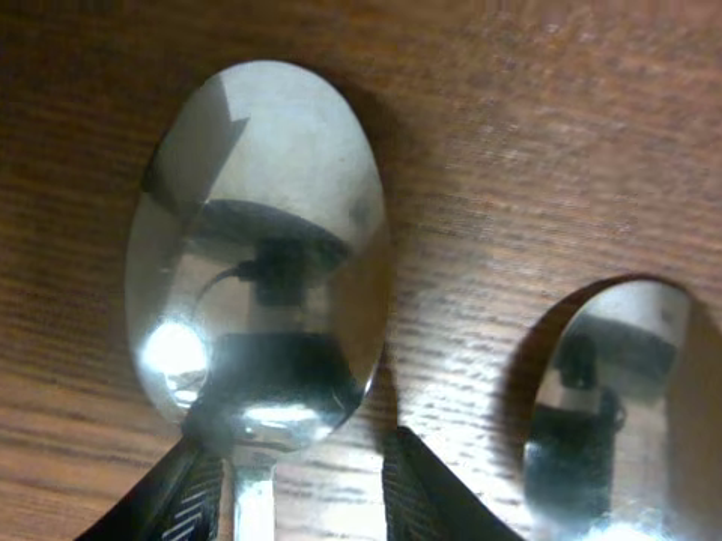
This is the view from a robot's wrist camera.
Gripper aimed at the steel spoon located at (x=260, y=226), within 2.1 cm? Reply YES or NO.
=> NO
